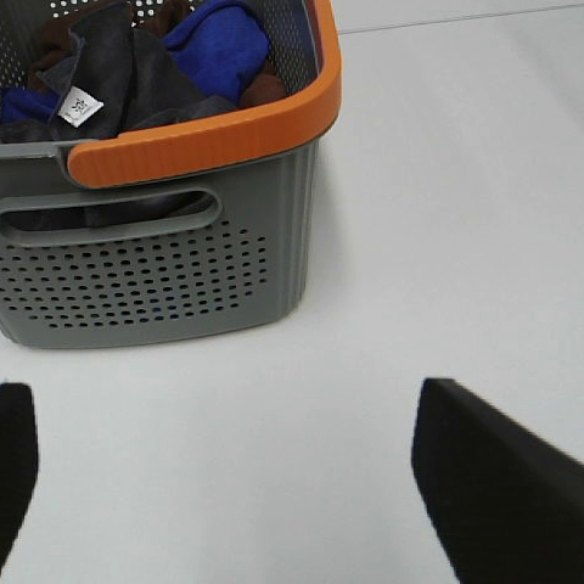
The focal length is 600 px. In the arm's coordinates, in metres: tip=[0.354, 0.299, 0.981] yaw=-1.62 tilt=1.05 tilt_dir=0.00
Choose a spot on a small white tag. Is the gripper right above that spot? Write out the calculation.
Small white tag: pixel (79, 108)
Going straight down, the gripper lands: below the picture
Gap right in the picture ≈ -0.114 m
Gap up in the picture ≈ 0.314 m
Picture right, in the arm's axes = (cos(yaw), sin(yaw)) = (cos(-1.62), sin(-1.62)) = (-0.049, -0.999)
Picture up, in the arm's axes = (-sin(yaw), cos(yaw)) = (0.999, -0.049)
Move = gap right × picture right + gap up × picture up = -0.114 × (-0.049, -0.999) + 0.314 × (0.999, -0.049) = (0.319, 0.099) m
Goal = tip + move = (0.354, 0.299) + (0.319, 0.099) = (0.673, 0.398) m
Distance to move = √(0.319² + 0.099²) = 0.334 m
Lined up (within 0.02 m)? 0.334 ≥ 0.02, so no
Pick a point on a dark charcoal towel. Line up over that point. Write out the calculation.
Dark charcoal towel: pixel (121, 76)
Going straight down, the gripper lands: below the picture
Gap right in the picture ≈ -0.089 m
Gap up in the picture ≈ 0.359 m
Picture right, in the arm's axes = (cos(yaw), sin(yaw)) = (cos(-1.62), sin(-1.62)) = (-0.049, -0.999)
Picture up, in the arm's axes = (-sin(yaw), cos(yaw)) = (0.999, -0.049)
Move = gap right × picture right + gap up × picture up = -0.089 × (-0.049, -0.999) + 0.359 × (0.999, -0.049) = (0.363, 0.071) m
Goal = tip + move = (0.354, 0.299) + (0.363, 0.071) = (0.717, 0.370) m
Distance to move = √(0.363² + 0.071²) = 0.370 m
Lined up already (within 0.02 m)? 0.370 ≥ 0.02, so no
